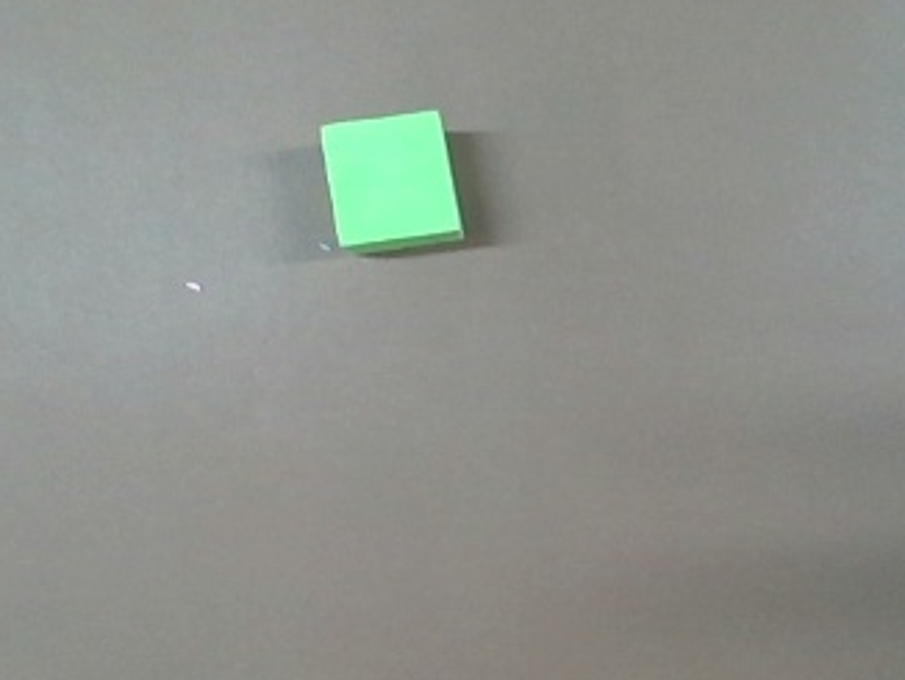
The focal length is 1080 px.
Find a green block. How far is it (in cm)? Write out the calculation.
Pixel: (392, 195)
Endpoints: (381, 118), (401, 247)
Size in pixels = √((401 − 381)² + (247 − 118)²) = 131 px
Actual size ≈ 6.2 cm
Distance = focal length × actual size / size in pixels = 1080 × 6.2 / 131 = 51.1 cm
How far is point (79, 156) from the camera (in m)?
0.587
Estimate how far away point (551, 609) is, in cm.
61.4
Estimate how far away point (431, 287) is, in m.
0.591
